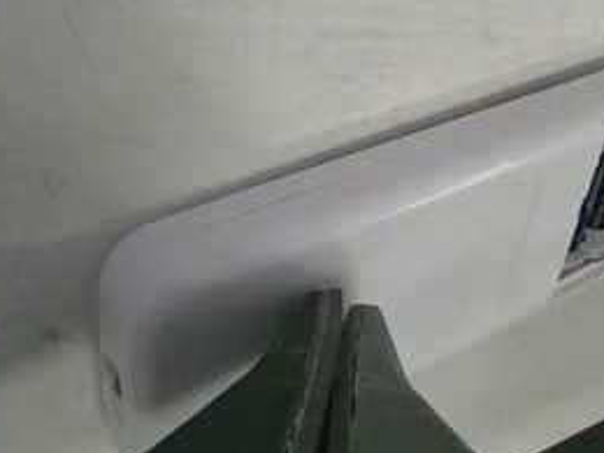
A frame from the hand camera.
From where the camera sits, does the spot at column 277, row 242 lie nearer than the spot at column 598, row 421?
Yes
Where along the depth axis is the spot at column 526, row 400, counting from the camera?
Approximately 287 millimeters
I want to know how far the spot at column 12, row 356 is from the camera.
Approximately 141 millimeters
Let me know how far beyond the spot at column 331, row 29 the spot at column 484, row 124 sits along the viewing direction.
Approximately 28 millimeters
